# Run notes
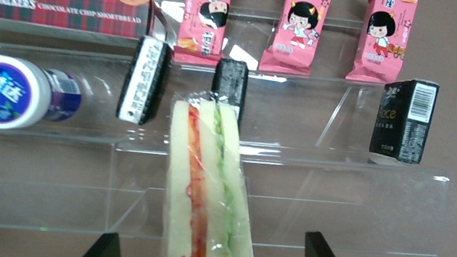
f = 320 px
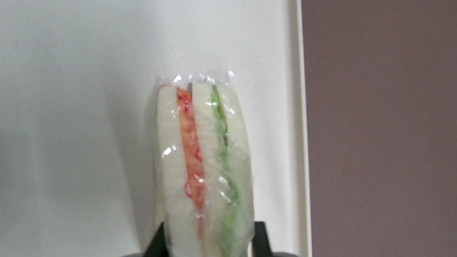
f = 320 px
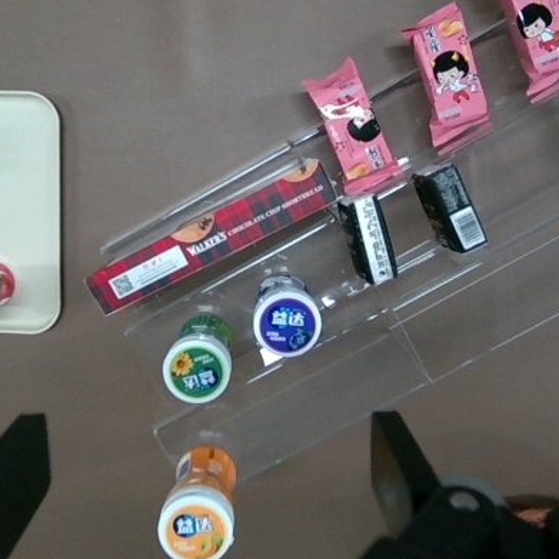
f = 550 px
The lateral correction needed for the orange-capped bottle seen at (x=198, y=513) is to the left.
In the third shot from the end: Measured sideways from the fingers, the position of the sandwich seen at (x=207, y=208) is 7 mm left.
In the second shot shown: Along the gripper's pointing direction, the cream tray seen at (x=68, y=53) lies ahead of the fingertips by 48 mm.
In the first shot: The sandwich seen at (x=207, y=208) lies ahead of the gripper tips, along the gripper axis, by 35 mm.
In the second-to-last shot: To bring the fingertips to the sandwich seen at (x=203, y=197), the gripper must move 4 mm left, 24 mm up and 13 mm back.
